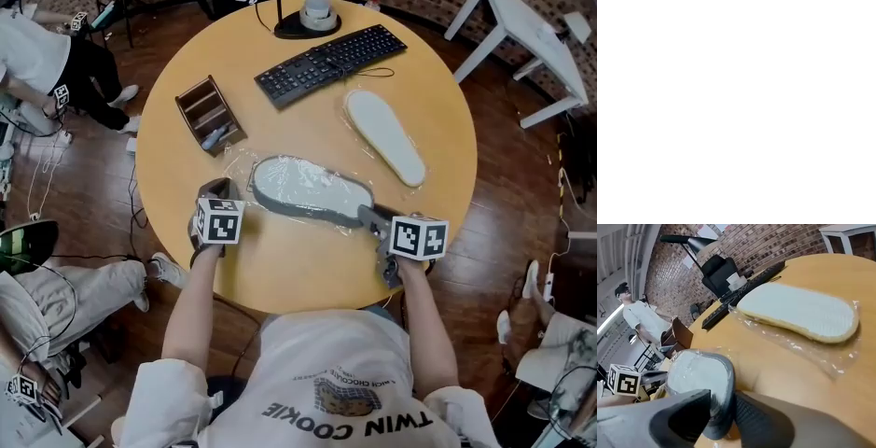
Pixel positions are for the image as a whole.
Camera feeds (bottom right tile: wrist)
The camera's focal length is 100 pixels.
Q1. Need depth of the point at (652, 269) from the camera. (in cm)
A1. Around 177.3cm.

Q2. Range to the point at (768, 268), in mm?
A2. It's roughly 409mm from the lens.

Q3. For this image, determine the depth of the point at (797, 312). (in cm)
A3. About 13.5cm.

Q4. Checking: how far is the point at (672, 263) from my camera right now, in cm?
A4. Its depth is about 160.0cm.

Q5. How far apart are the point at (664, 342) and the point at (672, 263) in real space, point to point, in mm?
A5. They're about 2182mm apart.

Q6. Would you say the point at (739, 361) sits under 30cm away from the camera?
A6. yes

